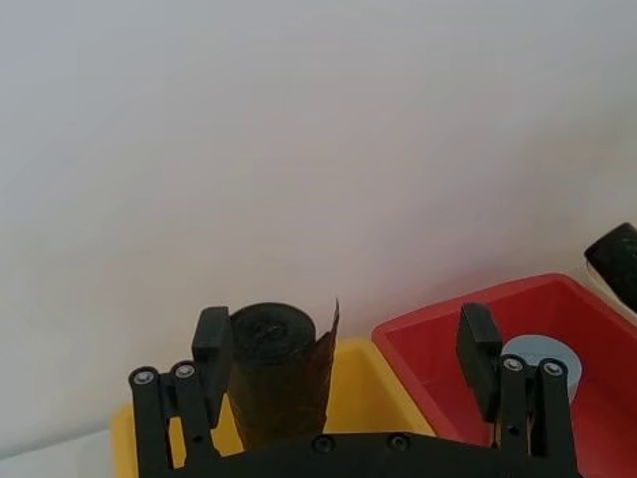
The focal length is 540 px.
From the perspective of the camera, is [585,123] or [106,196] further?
[585,123]

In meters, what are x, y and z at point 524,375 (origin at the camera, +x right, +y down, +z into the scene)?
(0.057, 0.038, 0.144)

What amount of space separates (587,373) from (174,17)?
16.18 inches

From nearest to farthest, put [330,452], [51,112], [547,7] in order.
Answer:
[330,452] < [51,112] < [547,7]

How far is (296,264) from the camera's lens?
1.296 feet

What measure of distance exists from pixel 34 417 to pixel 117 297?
0.388 feet

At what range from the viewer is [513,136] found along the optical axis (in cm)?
41.5

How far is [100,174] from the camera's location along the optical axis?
0.315 metres

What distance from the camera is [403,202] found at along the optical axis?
0.402 meters

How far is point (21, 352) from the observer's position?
358mm

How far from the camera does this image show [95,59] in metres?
0.286

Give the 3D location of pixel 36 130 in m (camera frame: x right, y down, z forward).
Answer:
(-0.150, -0.058, 0.291)

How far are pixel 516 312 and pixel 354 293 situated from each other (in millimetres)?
148

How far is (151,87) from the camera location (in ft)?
0.989

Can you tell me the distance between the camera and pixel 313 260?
39.8 centimetres

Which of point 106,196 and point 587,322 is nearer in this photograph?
point 106,196

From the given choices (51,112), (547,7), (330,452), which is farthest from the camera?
(547,7)

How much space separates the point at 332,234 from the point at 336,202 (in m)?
0.026

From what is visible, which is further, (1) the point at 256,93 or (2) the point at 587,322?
(2) the point at 587,322

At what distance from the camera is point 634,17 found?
1.329 ft

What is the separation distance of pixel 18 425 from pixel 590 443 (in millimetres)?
425

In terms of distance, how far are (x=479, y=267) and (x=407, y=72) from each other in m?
0.191

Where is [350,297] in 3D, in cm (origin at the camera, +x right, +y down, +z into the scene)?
(2.6, 4.7, 43.1)
